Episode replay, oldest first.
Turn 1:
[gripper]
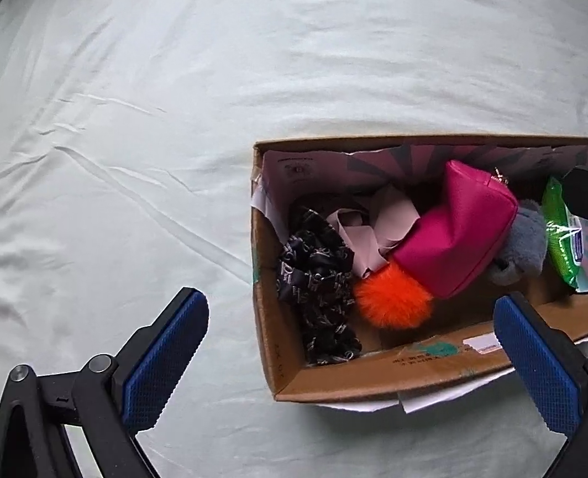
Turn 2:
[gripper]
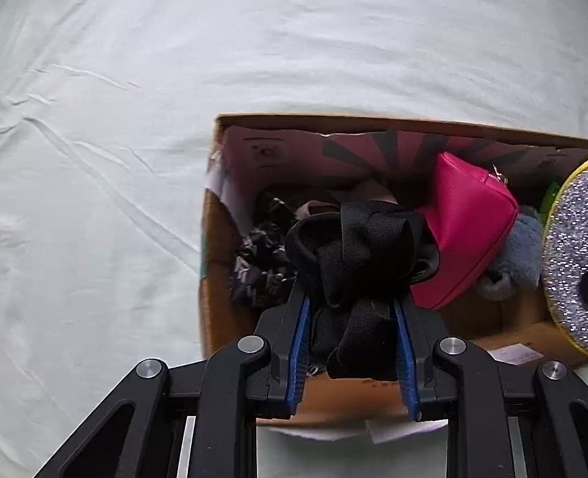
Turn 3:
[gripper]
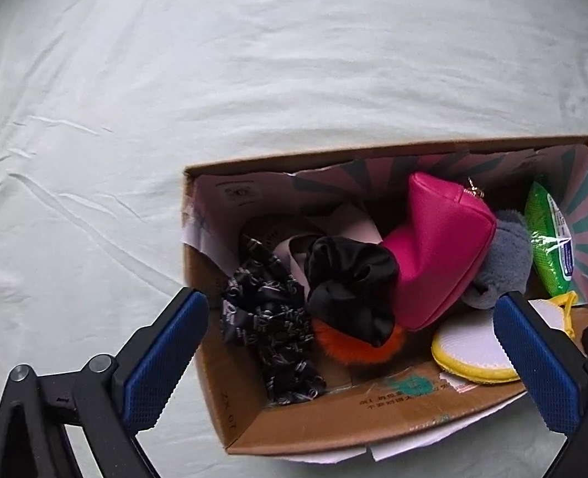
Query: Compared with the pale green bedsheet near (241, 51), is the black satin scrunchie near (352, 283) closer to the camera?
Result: Yes.
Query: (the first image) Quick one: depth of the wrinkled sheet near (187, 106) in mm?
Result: I'd say 343 mm.
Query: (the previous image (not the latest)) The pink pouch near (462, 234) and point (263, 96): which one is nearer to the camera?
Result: It's the pink pouch near (462, 234).
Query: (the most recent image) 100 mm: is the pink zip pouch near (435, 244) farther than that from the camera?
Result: Yes.
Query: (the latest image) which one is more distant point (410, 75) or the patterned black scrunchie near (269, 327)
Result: Point (410, 75).
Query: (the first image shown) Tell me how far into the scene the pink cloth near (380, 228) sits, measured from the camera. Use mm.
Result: It's 266 mm away.
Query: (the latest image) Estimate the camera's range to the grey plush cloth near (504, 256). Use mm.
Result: 203 mm from the camera.
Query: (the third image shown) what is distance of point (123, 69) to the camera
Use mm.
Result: I'd say 321 mm.
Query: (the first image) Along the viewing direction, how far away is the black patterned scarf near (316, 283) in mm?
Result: 233 mm.
